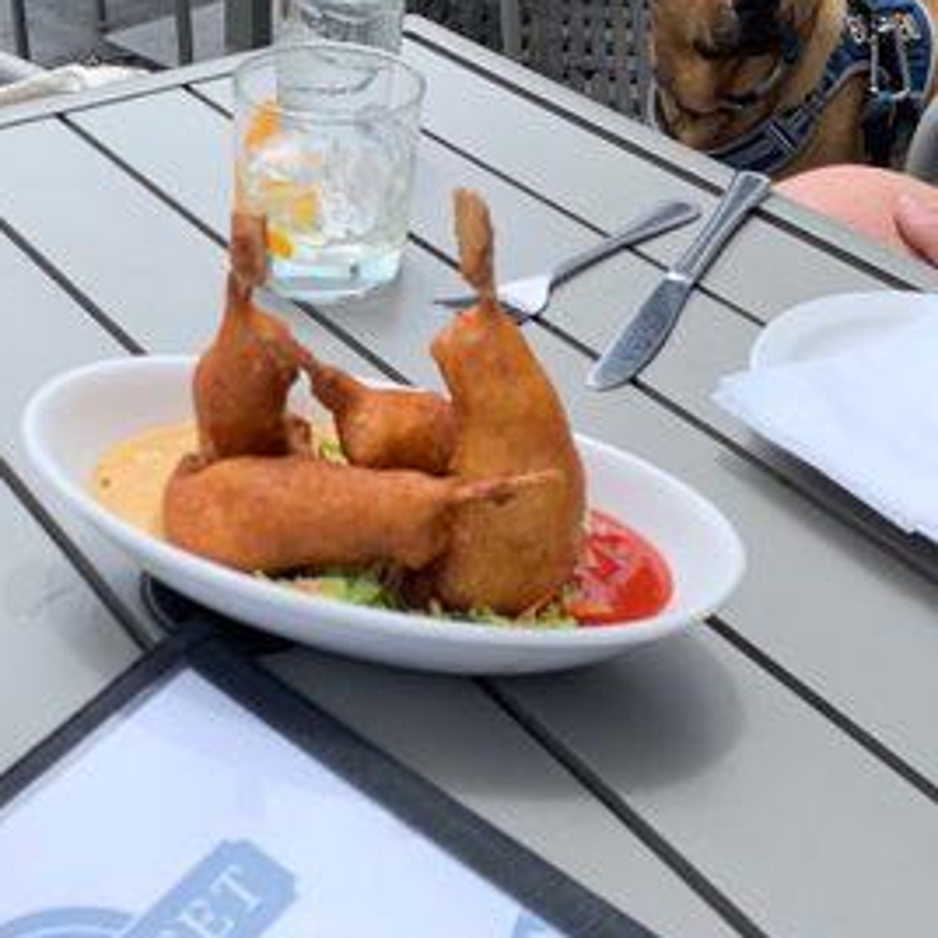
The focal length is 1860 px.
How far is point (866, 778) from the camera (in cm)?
59.3
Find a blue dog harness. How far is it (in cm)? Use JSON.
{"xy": [859, 50], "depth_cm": 170.7}
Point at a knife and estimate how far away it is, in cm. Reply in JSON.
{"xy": [677, 285], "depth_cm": 82.8}
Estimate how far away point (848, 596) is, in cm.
66.2
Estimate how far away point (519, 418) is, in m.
0.589
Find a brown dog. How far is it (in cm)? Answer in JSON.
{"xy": [796, 19], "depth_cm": 171.9}
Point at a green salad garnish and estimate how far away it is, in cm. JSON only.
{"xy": [386, 600], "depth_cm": 59.5}
